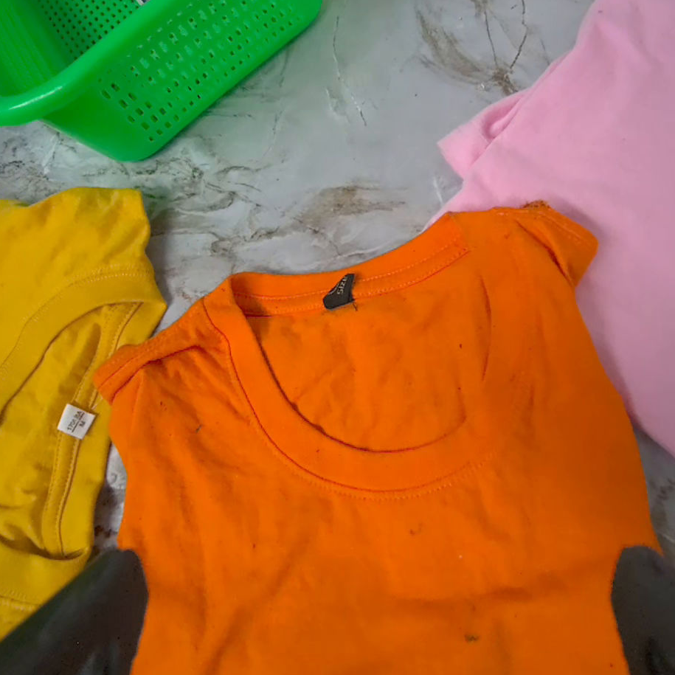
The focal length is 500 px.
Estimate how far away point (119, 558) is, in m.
0.088
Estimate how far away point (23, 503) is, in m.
0.271
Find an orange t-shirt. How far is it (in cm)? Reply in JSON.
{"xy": [389, 493], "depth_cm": 22.8}
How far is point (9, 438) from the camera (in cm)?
29.0
